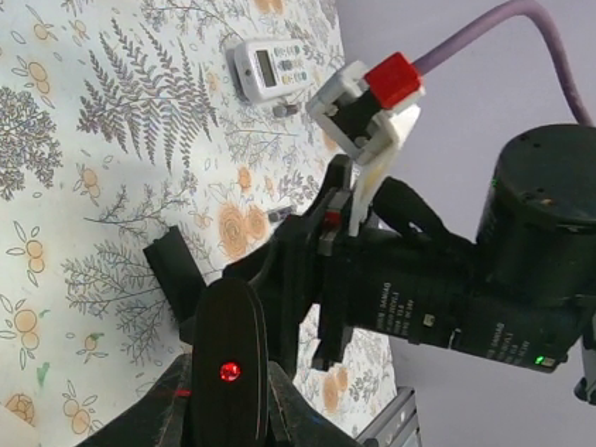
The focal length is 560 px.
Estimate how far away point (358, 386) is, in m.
0.642
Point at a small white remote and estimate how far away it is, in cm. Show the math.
Pixel: (271, 70)
Edges: (265, 39), (279, 97)
Span in the image = √((279 - 265)² + (97 - 39)²) = 60 px
True span ≈ 5.1 cm
Distance from the camera = focal length × true span / span in the image = 560 × 5.1 / 60 = 47.6 cm
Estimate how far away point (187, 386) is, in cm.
11.6
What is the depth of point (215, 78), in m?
0.445
